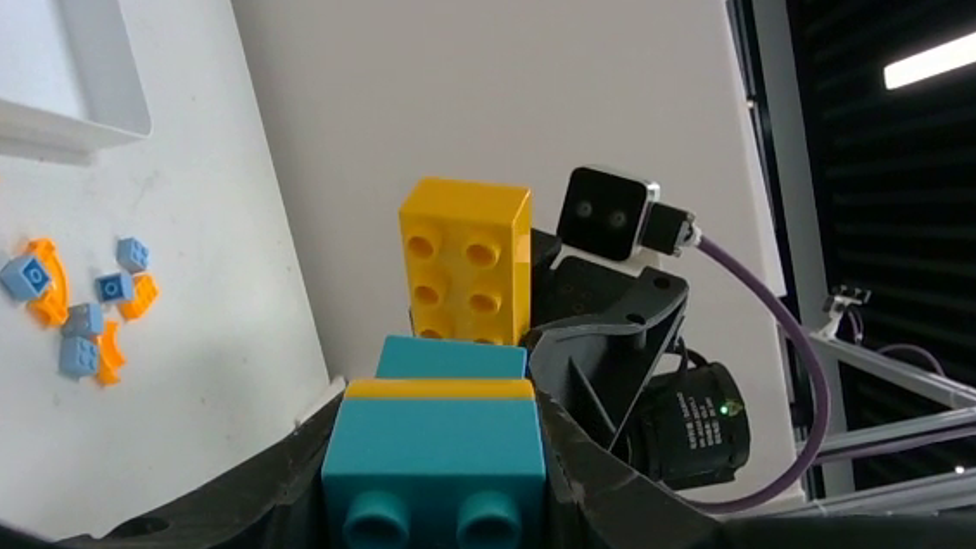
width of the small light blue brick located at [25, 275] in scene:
19 mm.
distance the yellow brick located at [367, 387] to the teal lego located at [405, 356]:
27 mm.
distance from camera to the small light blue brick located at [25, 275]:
313 mm.
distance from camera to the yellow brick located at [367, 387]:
116 mm.
